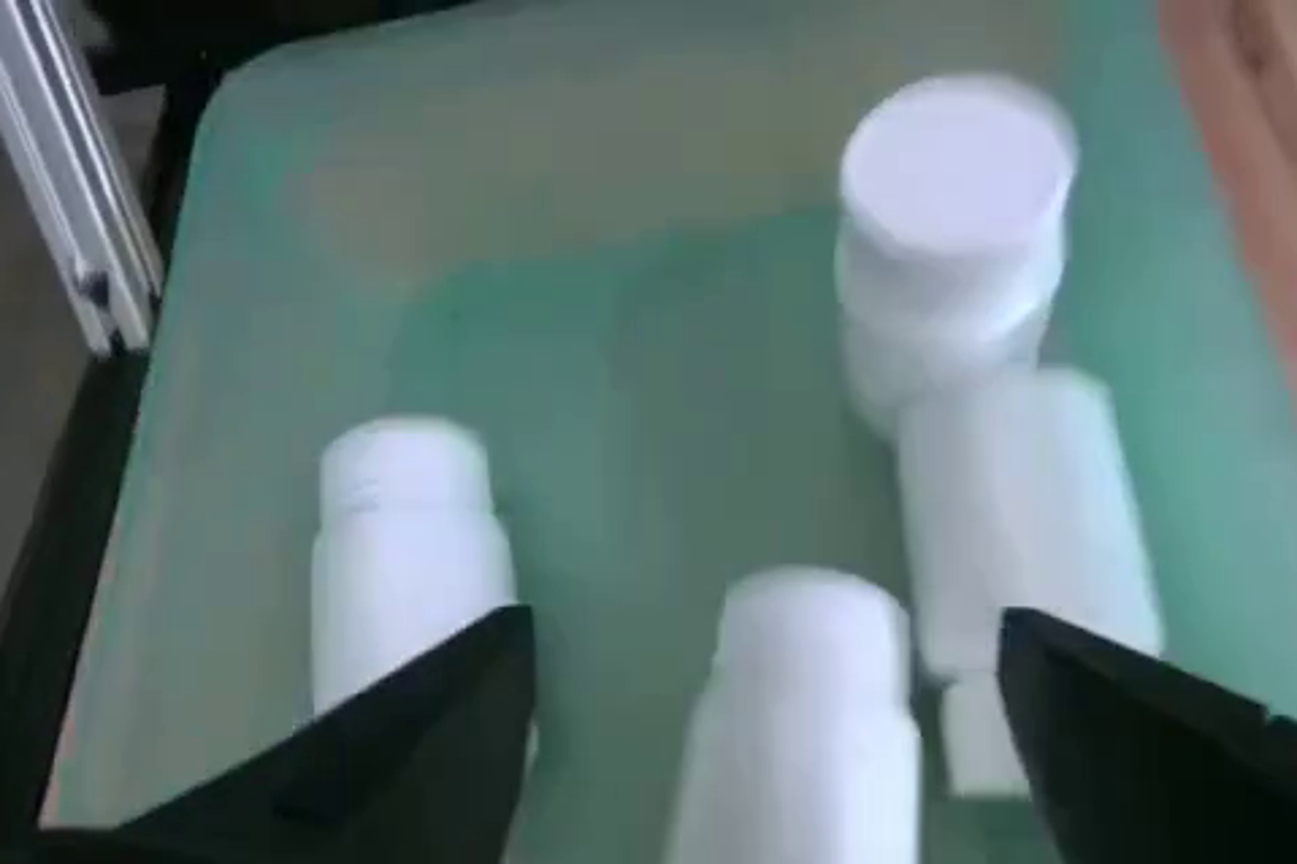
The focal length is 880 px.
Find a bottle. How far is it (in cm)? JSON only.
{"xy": [415, 559], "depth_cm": 17.5}
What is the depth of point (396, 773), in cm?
6.8
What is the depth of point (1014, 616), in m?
0.104
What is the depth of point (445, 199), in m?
0.257
